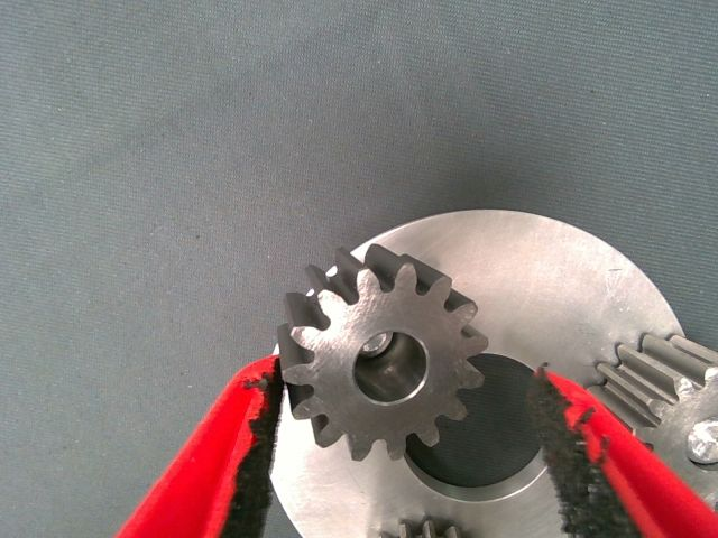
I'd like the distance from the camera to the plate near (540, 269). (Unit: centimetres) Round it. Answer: 13 centimetres
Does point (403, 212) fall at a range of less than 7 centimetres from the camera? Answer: no
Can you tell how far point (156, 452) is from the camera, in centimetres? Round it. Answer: 15 centimetres
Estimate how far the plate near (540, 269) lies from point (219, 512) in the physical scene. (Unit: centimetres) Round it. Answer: 11 centimetres
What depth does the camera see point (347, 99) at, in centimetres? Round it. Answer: 13 centimetres
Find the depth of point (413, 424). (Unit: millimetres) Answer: 87 millimetres
